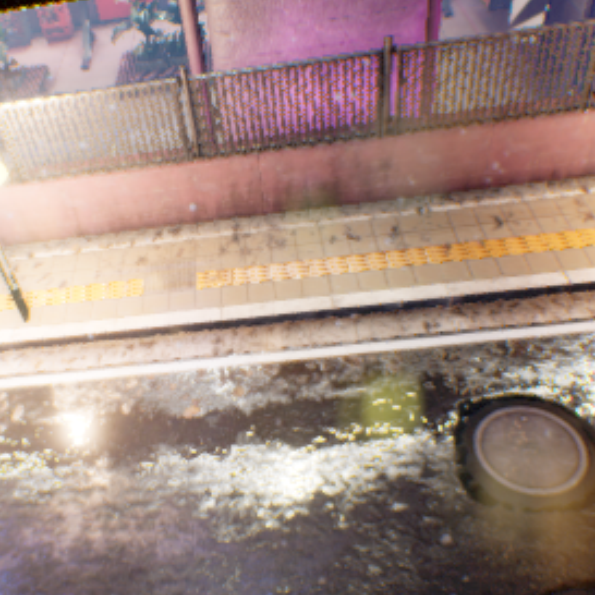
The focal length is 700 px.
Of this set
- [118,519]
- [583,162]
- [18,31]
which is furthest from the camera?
[18,31]

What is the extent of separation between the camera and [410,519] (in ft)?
22.5

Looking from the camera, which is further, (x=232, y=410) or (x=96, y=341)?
(x=96, y=341)

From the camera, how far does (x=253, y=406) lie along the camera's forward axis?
7918 millimetres

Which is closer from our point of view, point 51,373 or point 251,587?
point 251,587

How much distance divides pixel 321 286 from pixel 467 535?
3483mm

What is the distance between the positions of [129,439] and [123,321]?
1.70 m

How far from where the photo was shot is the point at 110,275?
935cm

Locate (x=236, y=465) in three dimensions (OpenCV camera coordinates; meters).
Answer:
(-0.68, 1.79, 7.37)

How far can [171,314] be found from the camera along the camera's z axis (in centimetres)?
875

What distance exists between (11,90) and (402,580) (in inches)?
487

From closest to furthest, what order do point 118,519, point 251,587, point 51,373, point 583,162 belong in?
point 251,587 < point 118,519 < point 51,373 < point 583,162

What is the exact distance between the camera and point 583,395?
7.85m

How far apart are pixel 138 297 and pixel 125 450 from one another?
2249 mm

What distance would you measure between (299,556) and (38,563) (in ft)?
8.51

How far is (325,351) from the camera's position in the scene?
8.45 m

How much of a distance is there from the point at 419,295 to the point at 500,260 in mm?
1180

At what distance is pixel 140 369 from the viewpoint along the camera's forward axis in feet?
27.5

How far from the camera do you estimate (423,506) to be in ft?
22.9

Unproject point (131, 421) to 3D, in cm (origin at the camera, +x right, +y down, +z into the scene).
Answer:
(-193, 144, 782)

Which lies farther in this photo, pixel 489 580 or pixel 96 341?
pixel 96 341

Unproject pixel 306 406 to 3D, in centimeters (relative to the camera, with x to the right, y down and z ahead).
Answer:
(6, 123, 789)

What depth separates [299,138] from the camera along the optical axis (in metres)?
9.20
